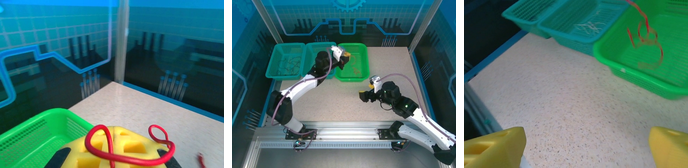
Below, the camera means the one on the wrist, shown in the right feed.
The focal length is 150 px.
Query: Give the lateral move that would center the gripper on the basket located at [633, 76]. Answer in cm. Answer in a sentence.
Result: The horizontal offset in the image from the tool tip to the basket located at [633, 76] is 9.6cm to the right.
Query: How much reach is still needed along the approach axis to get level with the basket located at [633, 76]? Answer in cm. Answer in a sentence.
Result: In the gripper's forward direction, the gap from the tips to the basket located at [633, 76] measures 20.3cm.
